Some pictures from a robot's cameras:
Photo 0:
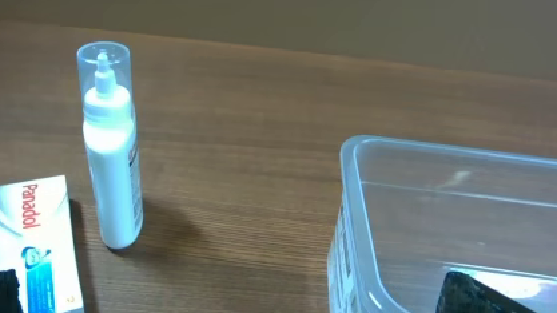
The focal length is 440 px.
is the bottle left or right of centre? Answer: Left.
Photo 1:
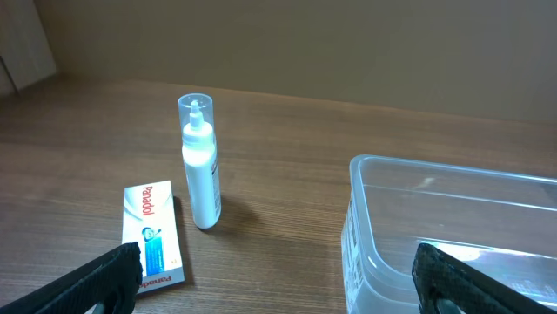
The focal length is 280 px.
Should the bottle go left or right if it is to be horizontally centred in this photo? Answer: Right.
